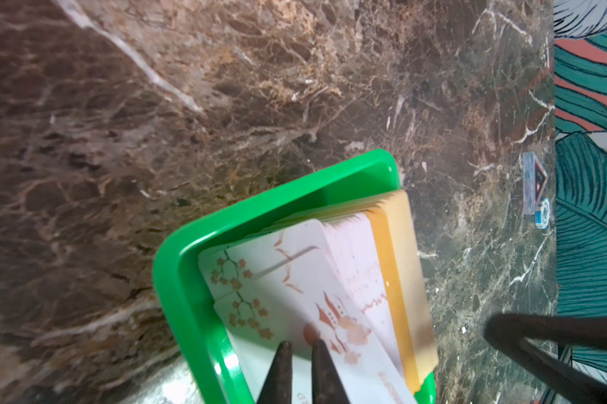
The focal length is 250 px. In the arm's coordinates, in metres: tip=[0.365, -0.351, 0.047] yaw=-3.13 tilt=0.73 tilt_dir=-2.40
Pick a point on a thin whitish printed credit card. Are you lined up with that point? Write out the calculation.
Thin whitish printed credit card: at (309, 280)
Where the gripper would land if lowered vertically: (297, 355)
Offset right in the image ≈ -0.001 m
Offset up in the image ≈ 0.028 m
Image right, in the arm's axes = (cos(yaw), sin(yaw)) = (cos(-3.13), sin(-3.13)) = (-1.000, -0.012)
Image up, in the arm's axes = (-sin(yaw), cos(yaw)) = (0.012, -1.000)
Move = offset right × image right + offset up × image up = -0.001 × (-1.000, -0.012) + 0.028 × (0.012, -1.000) = (0.001, -0.028) m
Target = tip + move = (0.365, -0.351) + (0.001, -0.028) = (0.366, -0.379) m
Length of the move = √(0.001² + (-0.028)²) = 0.028 m
Lined up (within 0.02 m)? 0.028 ≥ 0.02, so no
